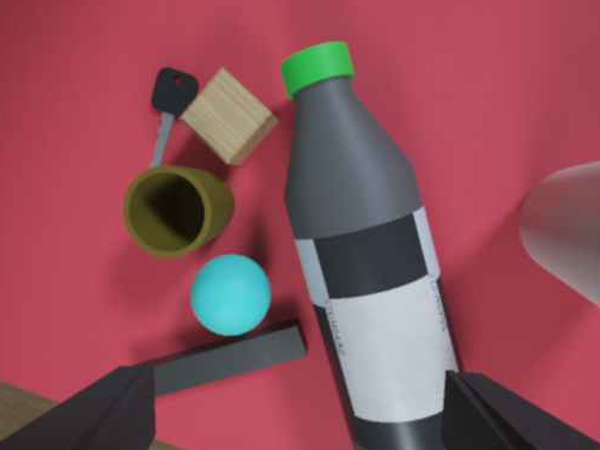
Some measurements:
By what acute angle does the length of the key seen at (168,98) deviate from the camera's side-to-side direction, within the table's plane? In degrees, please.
71
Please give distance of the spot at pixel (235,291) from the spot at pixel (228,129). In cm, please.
7.3
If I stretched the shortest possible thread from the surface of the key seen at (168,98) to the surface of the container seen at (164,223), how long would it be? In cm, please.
1.4
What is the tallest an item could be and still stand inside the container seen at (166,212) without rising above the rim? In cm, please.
5.0
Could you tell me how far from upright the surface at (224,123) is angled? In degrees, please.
90
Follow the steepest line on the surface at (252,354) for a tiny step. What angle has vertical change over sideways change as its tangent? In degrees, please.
0
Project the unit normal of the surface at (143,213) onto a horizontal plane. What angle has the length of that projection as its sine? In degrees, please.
89
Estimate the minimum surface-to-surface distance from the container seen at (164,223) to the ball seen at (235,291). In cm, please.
0.9
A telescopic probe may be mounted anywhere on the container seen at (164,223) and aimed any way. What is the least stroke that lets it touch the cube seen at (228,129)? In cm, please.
1.0
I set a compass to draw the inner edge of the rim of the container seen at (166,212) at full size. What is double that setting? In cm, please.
3.3
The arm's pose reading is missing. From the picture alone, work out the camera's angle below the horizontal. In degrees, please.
82
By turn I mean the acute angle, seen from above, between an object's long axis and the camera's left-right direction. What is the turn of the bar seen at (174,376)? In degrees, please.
19
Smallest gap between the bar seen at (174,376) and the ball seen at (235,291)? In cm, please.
0.8
